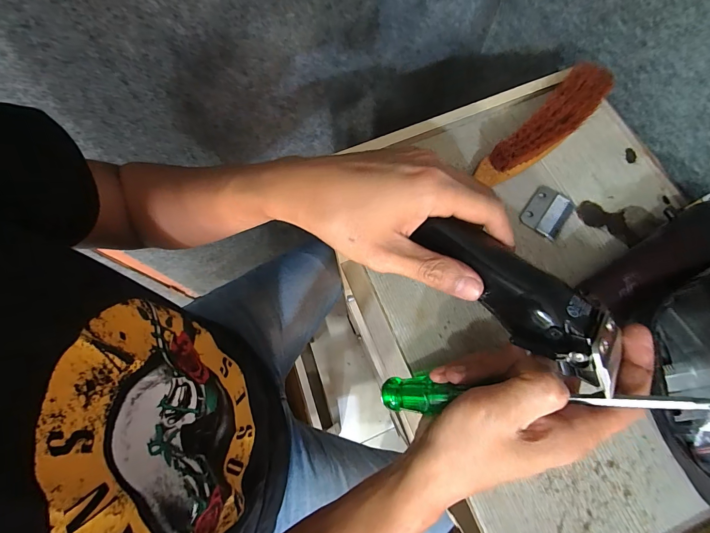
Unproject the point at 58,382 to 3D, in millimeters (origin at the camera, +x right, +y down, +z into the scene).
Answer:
(-172, 67, 199)

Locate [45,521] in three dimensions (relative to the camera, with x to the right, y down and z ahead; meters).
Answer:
(-0.151, 0.125, 0.167)

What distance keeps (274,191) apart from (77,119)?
0.38 metres

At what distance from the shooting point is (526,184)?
0.33 metres

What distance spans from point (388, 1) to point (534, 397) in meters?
0.52

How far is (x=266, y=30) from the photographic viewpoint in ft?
1.41

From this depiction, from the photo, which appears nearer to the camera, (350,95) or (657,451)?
(657,451)

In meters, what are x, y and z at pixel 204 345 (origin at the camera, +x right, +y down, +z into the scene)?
(-0.159, 0.083, 0.363)

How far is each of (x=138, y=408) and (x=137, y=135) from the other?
0.40m

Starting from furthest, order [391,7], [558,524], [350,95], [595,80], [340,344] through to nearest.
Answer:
[340,344]
[350,95]
[391,7]
[595,80]
[558,524]

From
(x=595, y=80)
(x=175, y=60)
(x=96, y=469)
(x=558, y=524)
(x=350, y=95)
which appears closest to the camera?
(x=96, y=469)

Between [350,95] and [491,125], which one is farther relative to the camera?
[350,95]

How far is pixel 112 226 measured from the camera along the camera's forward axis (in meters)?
0.35

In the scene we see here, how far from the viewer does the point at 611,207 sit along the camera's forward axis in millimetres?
323

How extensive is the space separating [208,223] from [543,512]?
35.0 centimetres

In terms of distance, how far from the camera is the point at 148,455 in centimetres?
25.4

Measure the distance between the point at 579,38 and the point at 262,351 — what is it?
1.977 ft

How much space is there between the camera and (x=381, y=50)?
533mm

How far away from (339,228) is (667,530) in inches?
12.49

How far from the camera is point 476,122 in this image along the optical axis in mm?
357

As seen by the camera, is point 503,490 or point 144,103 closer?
point 503,490

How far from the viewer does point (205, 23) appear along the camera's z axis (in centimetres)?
39.9

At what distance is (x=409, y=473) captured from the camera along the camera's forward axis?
0.23 m
